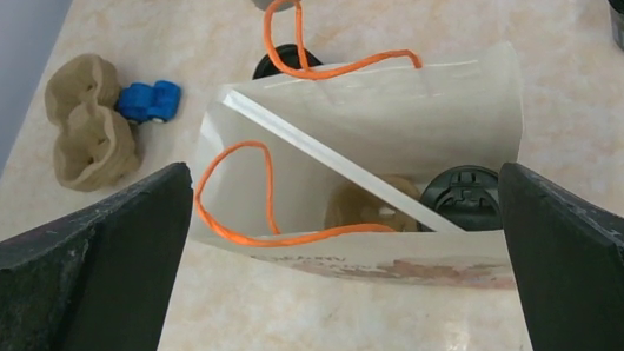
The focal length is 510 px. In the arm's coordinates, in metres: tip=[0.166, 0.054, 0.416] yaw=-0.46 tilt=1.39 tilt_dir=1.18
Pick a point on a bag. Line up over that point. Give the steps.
Bag: at (393, 119)
Going straight down, the gripper lands at: (504, 317)
Error right in the image ≈ -0.046 m
Error up in the image ≈ 0.128 m
Image right, in the arm's axes = (cos(yaw), sin(yaw)) = (cos(-0.46), sin(-0.46)) = (0.896, -0.444)
Image up, in the arm's axes = (-sin(yaw), cos(yaw)) = (0.444, 0.896)
Move = error right × image right + error up × image up = -0.046 × (0.896, -0.444) + 0.128 × (0.444, 0.896) = (0.016, 0.135) m
New position = tip + move = (0.166, 0.054) + (0.016, 0.135) = (0.182, 0.189) m
Length of the move = √(0.016² + 0.135²) = 0.136 m
Lined up before moving (within 0.02 m)? 0.136 ≥ 0.02, so no
